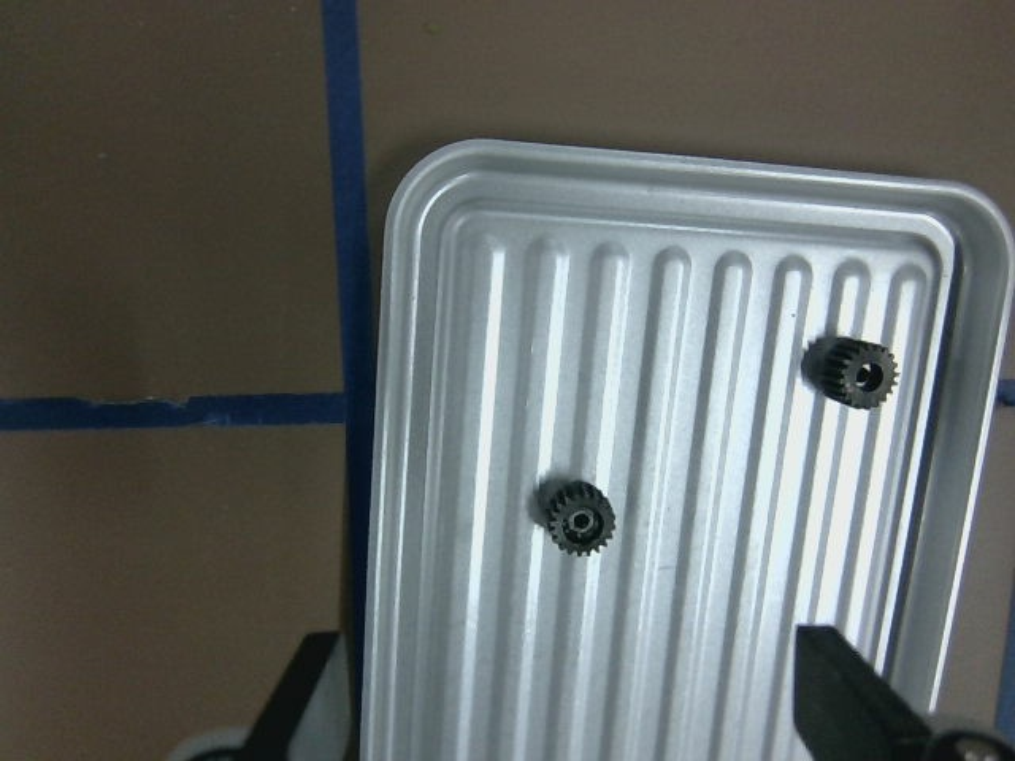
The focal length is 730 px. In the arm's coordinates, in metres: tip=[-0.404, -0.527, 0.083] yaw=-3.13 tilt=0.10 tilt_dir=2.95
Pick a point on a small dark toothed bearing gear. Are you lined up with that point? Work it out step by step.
Small dark toothed bearing gear: at (579, 511)
Where the gripper would land: (524, 532)
Error right in the picture ≈ 0.016 m
Error up in the picture ≈ 0.009 m
Picture right, in the arm's axes = (cos(yaw), sin(yaw)) = (cos(-3.13), sin(-3.13)) = (-1.000, -0.012)
Picture up, in the arm's axes = (-sin(yaw), cos(yaw)) = (0.012, -1.000)
Move = error right × picture right + error up × picture up = 0.016 × (-1.000, -0.012) + 0.009 × (0.012, -1.000) = (-0.016, -0.009) m
Target = tip + move = (-0.404, -0.527) + (-0.016, -0.009) = (-0.420, -0.536) m
Length of the move = √((-0.016)² + (-0.009)²) = 0.018 m
Lined up (within 0.02 m)? 0.018 < 0.02, so yes
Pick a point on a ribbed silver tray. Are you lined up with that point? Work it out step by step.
Ribbed silver tray: at (605, 316)
Where the gripper would land: (524, 532)
Error right in the picture ≈ 0.026 m
Error up in the picture ≈ 0.070 m
Picture right, in the arm's axes = (cos(yaw), sin(yaw)) = (cos(-3.13), sin(-3.13)) = (-1.000, -0.012)
Picture up, in the arm's axes = (-sin(yaw), cos(yaw)) = (0.012, -1.000)
Move = error right × picture right + error up × picture up = 0.026 × (-1.000, -0.012) + 0.070 × (0.012, -1.000) = (-0.025, -0.070) m
Target = tip + move = (-0.404, -0.527) + (-0.025, -0.070) = (-0.429, -0.597) m
Length of the move = √((-0.025)² + (-0.070)²) = 0.074 m
Lined up (within 0.02 m)? 0.074 ≥ 0.02, so no
